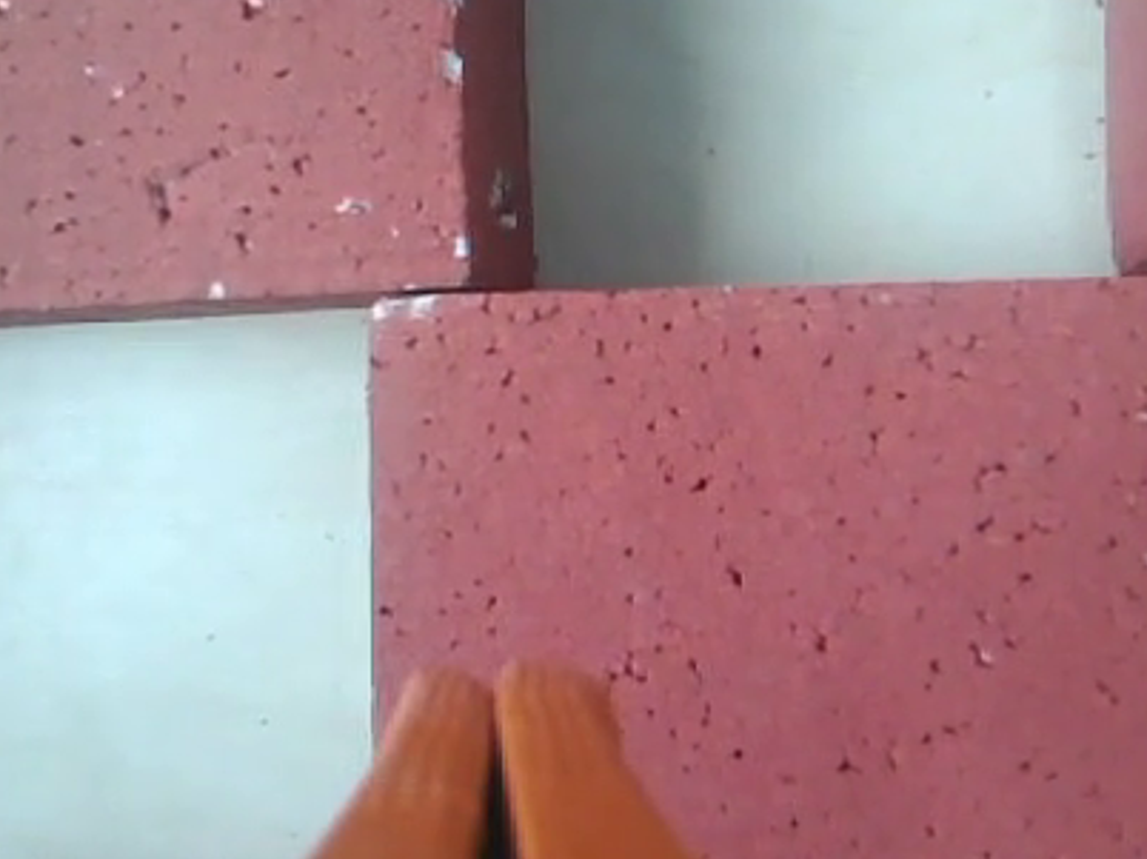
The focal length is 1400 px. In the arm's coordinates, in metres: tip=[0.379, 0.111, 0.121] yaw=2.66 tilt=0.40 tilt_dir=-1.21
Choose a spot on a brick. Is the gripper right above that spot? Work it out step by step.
Brick: at (988, 600)
Spot straight below the gripper: (672, 566)
Offset right in the picture ≈ 0.043 m
Offset up in the picture ≈ -0.001 m
Picture right, in the arm's axes = (cos(yaw), sin(yaw)) = (cos(2.66), sin(2.66)) = (-0.886, 0.463)
Picture up, in the arm's axes = (-sin(yaw), cos(yaw)) = (-0.463, -0.886)
Move = offset right × picture right + offset up × picture up = 0.043 × (-0.886, 0.463) + (-0.001) × (-0.463, -0.886) = (-0.038, 0.021) m
Target = tip + move = (0.379, 0.111) + (-0.038, 0.021) = (0.341, 0.132) m
Length of the move = √((-0.038)² + 0.021²) = 0.043 m
Lined up (within 0.02 m)? 0.043 ≥ 0.02, so no
